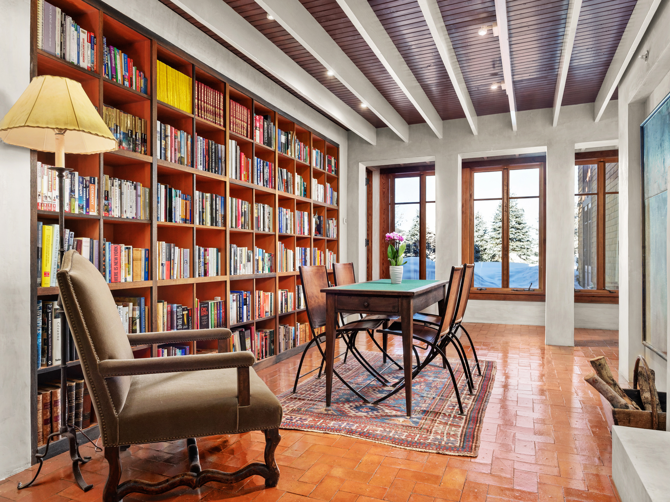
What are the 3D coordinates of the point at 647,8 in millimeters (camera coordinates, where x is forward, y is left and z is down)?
(3148, -2250, -1744)

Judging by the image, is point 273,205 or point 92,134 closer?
point 92,134

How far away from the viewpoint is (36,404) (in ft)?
7.66

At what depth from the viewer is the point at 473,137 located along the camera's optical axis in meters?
6.39

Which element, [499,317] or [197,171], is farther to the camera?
[499,317]

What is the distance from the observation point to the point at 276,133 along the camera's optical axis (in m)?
4.85

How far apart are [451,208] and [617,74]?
2741mm

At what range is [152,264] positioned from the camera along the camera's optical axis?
316 centimetres

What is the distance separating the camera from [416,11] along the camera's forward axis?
350 cm

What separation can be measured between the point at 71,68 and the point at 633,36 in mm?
4211

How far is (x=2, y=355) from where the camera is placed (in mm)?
2172

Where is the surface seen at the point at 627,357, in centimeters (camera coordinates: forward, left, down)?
(407, -273, 99)

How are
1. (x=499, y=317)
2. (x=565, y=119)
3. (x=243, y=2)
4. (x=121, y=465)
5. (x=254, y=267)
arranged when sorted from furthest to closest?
(x=499, y=317) > (x=565, y=119) > (x=254, y=267) > (x=243, y=2) > (x=121, y=465)

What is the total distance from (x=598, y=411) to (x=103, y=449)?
10.9ft

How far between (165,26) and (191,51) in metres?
0.30

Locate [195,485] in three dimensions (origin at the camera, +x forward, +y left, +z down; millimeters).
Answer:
(1983, 639, 1071)

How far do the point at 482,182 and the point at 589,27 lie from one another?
3.93 m

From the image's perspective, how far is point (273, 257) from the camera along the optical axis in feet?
16.0

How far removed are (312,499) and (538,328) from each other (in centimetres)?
601

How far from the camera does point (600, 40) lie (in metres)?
4.06

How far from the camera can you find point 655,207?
3.50 metres

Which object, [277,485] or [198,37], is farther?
[198,37]

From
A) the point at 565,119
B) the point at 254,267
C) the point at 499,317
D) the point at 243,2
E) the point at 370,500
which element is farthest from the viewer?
the point at 499,317
